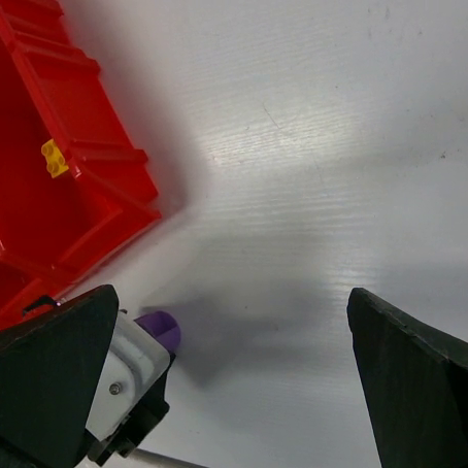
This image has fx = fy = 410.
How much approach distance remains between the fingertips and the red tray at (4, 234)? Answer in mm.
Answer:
129
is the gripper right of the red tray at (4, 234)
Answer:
Yep
